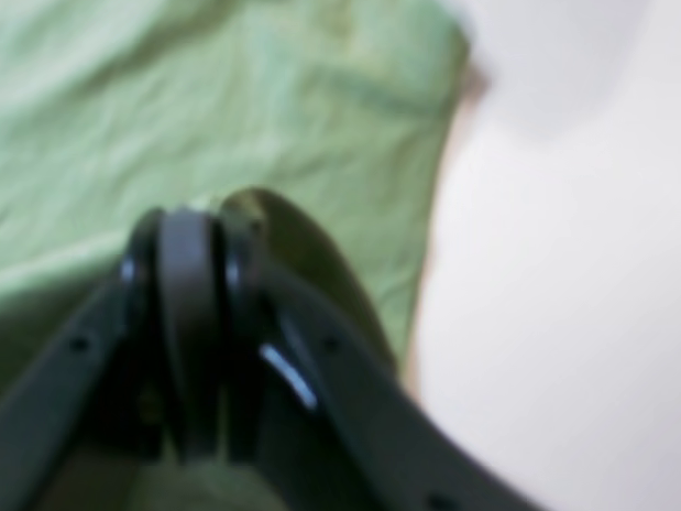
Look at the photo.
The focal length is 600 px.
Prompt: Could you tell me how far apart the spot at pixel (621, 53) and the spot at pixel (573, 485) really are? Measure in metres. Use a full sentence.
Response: The distance separating the spot at pixel (621, 53) and the spot at pixel (573, 485) is roughly 0.164 metres.

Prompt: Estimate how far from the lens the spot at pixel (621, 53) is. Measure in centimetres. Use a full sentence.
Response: From the viewpoint of this photo, the spot at pixel (621, 53) is 26.3 centimetres away.

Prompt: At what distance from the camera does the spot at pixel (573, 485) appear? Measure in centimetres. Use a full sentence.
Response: From the viewpoint of this photo, the spot at pixel (573, 485) is 20.1 centimetres away.

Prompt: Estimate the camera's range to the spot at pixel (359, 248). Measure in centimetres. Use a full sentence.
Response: In this image, the depth of the spot at pixel (359, 248) is roughly 21.4 centimetres.

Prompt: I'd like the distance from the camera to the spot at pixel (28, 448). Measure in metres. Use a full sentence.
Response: The spot at pixel (28, 448) lies at roughly 0.059 metres from the camera.

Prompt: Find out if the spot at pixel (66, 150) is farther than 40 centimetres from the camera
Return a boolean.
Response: false

